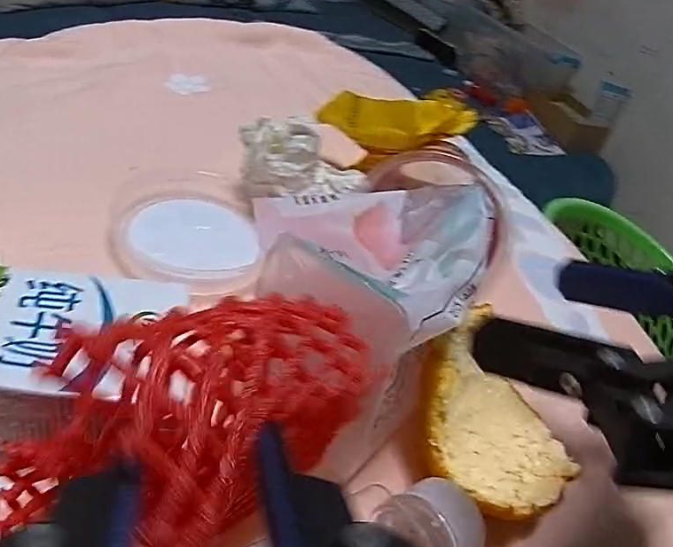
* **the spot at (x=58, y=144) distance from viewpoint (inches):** 13.1
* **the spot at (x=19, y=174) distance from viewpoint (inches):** 11.7
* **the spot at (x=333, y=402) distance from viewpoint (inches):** 5.8
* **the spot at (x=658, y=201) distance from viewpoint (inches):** 60.8
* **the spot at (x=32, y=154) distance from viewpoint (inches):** 12.4
